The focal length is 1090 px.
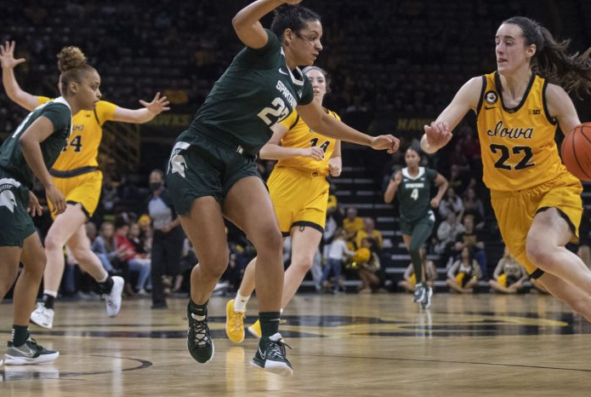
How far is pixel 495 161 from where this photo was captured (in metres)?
5.95

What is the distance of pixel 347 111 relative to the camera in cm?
2408

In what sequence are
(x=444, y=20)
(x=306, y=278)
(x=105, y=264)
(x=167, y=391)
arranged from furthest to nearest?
(x=444, y=20), (x=306, y=278), (x=105, y=264), (x=167, y=391)

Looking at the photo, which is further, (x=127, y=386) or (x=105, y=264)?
(x=105, y=264)

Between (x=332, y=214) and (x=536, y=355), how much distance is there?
13566 mm

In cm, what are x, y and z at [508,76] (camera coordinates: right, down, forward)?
(118, -67, 601)

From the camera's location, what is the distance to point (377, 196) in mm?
23252

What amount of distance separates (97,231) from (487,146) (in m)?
12.3

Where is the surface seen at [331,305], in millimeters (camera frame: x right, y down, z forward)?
(455, 1358, 13913)

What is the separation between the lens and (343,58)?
27.1 meters

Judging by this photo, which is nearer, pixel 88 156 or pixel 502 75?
pixel 502 75

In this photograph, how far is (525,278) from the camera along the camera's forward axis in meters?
18.4

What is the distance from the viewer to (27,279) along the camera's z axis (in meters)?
6.44

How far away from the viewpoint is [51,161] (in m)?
6.52

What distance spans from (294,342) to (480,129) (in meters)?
2.41

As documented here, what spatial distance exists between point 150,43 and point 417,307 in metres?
15.2

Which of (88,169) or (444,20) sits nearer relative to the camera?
(88,169)

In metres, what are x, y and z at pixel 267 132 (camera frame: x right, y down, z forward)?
(-0.15, -0.35, 5.72)

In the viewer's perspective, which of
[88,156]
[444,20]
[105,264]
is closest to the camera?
[88,156]

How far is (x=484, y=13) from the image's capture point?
94.5 ft

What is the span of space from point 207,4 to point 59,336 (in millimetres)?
21367

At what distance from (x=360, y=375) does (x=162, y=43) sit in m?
22.4

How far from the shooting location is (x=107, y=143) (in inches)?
885
